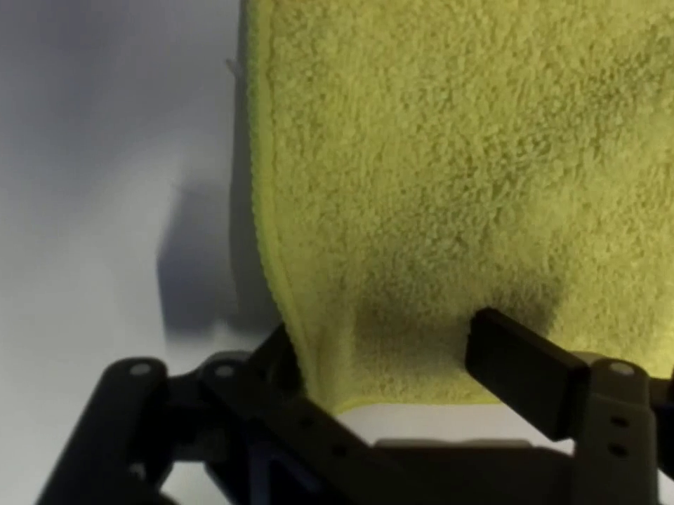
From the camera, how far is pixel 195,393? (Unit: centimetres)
11.0 cm
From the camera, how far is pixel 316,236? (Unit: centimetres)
13.3 cm
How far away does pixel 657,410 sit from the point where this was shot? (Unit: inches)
4.6 in
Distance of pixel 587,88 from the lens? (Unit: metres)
0.124 m
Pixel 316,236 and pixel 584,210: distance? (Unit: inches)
2.7 in
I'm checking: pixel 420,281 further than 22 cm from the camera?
No
